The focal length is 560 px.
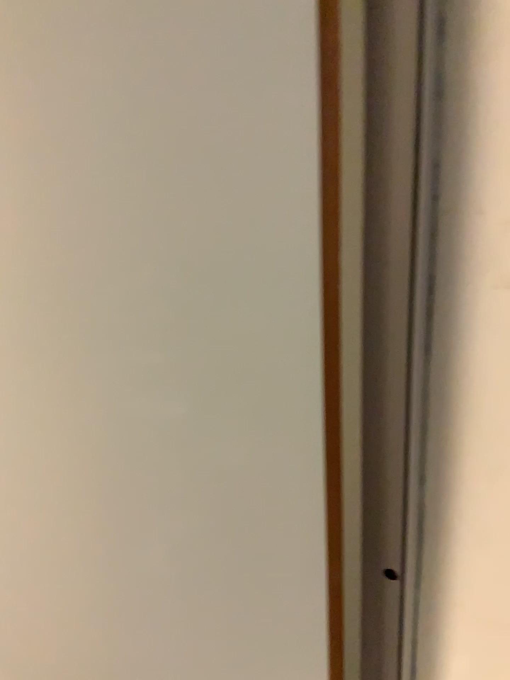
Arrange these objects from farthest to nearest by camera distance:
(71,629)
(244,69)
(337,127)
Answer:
1. (71,629)
2. (337,127)
3. (244,69)

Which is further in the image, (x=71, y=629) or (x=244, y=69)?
(x=71, y=629)

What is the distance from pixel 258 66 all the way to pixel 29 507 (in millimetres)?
414

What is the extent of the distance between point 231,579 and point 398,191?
39 cm

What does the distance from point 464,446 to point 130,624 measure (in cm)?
37

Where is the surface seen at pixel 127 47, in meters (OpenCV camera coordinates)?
(-0.09, -0.20, 0.39)

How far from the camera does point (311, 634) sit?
0.57m

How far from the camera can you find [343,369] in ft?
2.40

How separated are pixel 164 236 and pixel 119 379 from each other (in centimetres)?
13

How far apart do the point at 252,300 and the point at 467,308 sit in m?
0.19

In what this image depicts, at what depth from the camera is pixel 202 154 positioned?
416mm

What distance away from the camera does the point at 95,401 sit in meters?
0.47

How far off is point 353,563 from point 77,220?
29.2 inches

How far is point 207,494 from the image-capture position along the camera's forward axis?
0.51 meters

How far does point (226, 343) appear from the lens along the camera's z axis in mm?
463

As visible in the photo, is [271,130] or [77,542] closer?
[271,130]

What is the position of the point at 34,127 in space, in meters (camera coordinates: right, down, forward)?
(-0.16, -0.15, 0.41)

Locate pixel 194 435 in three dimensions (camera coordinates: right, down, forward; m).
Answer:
(-0.05, 0.09, 0.49)

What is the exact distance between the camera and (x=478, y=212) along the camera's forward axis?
0.47 meters

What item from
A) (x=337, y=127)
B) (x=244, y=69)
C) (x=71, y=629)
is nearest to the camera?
(x=244, y=69)

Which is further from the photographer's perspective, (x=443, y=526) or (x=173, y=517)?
(x=443, y=526)

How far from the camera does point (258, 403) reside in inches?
18.9

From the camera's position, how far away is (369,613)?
659 millimetres
